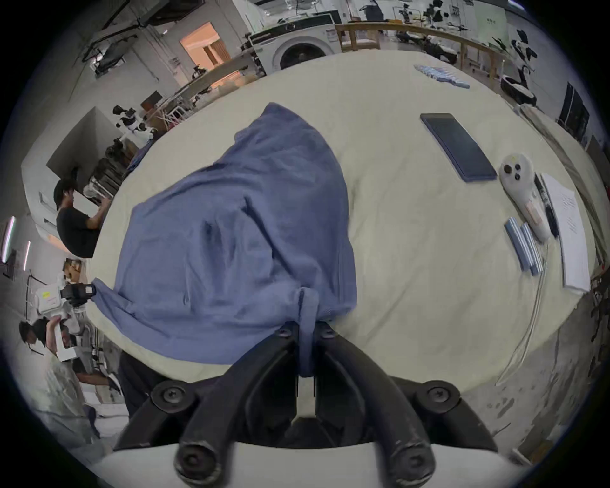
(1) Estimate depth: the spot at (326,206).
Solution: about 216 millimeters
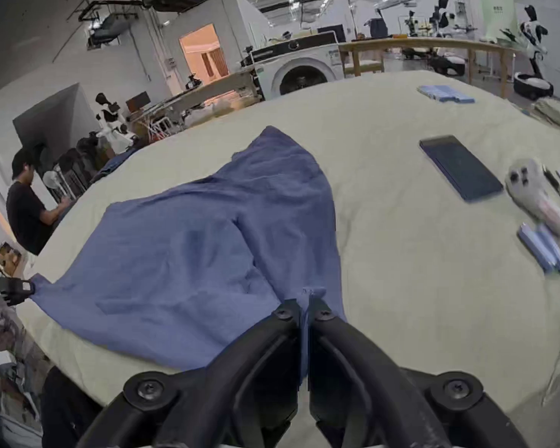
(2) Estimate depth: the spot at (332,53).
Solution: about 1116 millimeters
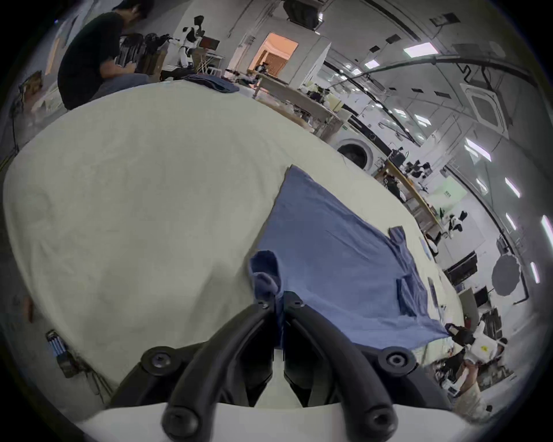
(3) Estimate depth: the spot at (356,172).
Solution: about 833 millimeters
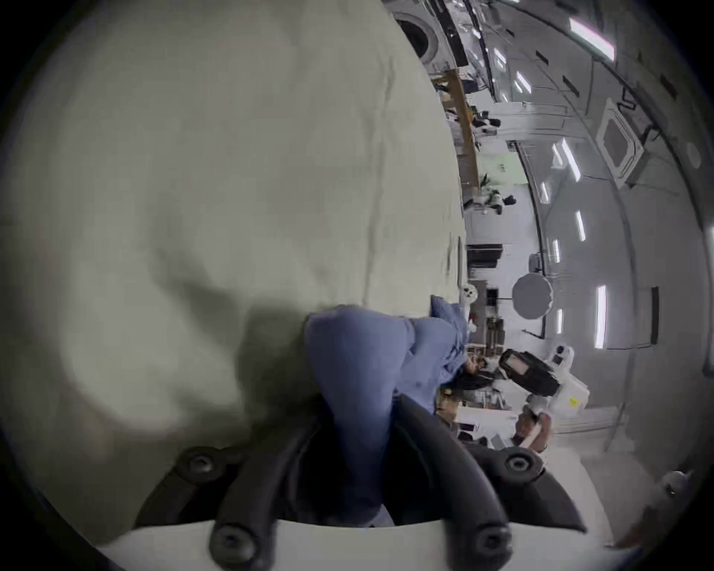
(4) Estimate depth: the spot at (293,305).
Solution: about 86 millimeters
